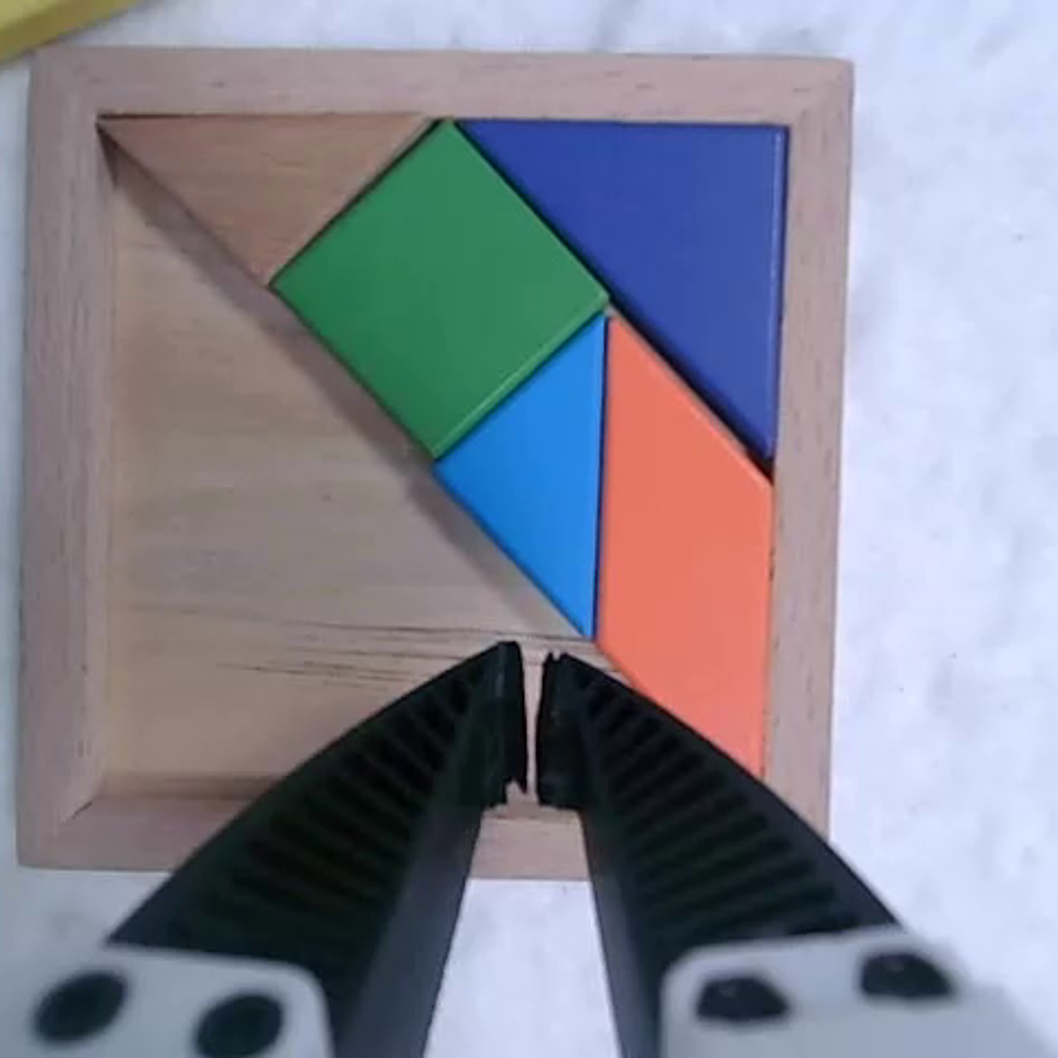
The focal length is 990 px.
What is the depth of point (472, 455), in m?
0.141
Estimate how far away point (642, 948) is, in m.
0.082
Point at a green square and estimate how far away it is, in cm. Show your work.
Pixel: (444, 274)
Edges: (359, 201), (525, 378)
Span in the image = sqrt((525 - 359)^2 + (378 - 201)^2) = 243 px
True span: about 3.4 cm
Distance = focal length * true span / span in the image = 990 * 3.4 / 243 = 13.9 cm
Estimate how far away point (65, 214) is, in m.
0.146
